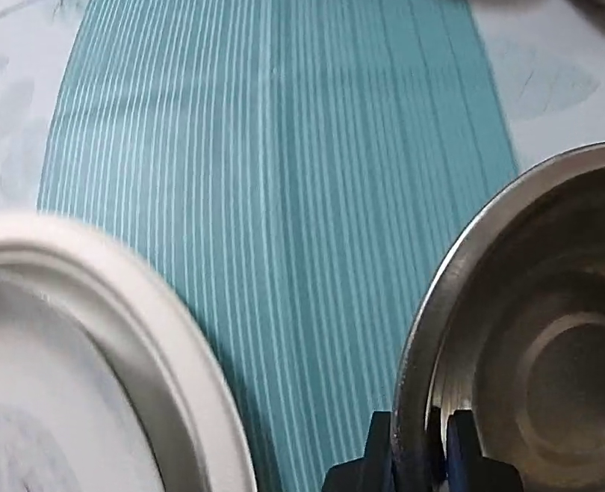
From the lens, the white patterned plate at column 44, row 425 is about 15.1 centimeters away.
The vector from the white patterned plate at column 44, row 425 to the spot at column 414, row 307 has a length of 15.7 centimeters.
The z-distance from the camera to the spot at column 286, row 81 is 21.0 centimeters.
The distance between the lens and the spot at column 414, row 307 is 17.5 centimeters.
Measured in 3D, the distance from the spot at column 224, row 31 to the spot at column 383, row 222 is 13.5 centimeters.
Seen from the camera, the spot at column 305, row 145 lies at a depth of 19.9 centimeters.
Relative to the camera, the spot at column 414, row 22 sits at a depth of 22.3 centimeters.
